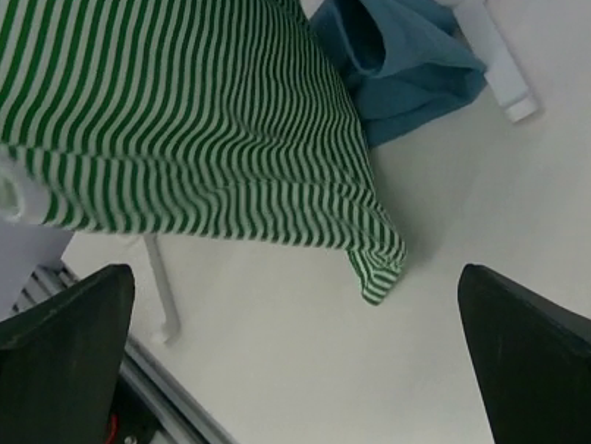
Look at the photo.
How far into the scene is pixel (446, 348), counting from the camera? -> The camera is 502 mm from pixel (446, 348).
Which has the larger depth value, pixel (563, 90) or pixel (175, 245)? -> My answer is pixel (175, 245).
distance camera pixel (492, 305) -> That's 124 mm.
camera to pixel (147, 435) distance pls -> It's roughly 663 mm from the lens.
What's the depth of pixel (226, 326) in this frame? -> Somewhere near 657 mm.
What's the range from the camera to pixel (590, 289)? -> The depth is 448 mm.
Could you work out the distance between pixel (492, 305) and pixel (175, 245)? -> That's roughly 661 mm.
